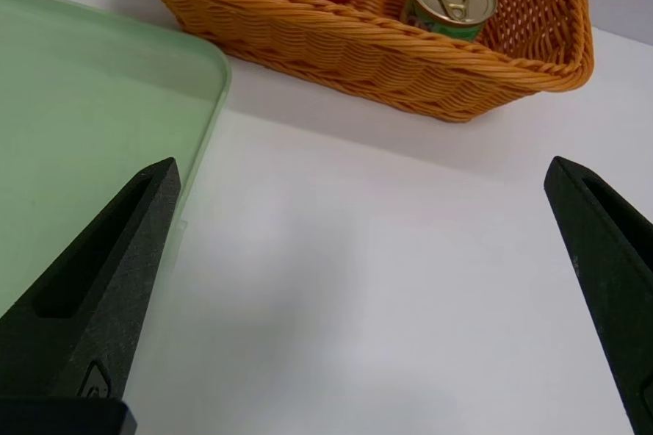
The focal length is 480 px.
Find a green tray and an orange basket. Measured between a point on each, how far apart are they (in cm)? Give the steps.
Green tray: pixel (56, 93), depth ≈ 29.9 cm
Orange basket: pixel (347, 64), depth ≈ 31.1 cm
Gap in the image plane ≈ 18.5 cm
Depth gap = 31.1 - 29.9 = 1.2 cm
Distance = √(gap in the image plane² + depth gap²) = √(18.5² + 1.2²) = 18.5 cm
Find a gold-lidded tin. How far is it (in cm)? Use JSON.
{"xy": [451, 4], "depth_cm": 34.3}
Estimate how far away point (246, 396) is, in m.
0.236
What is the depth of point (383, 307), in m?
0.273
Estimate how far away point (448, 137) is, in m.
0.346
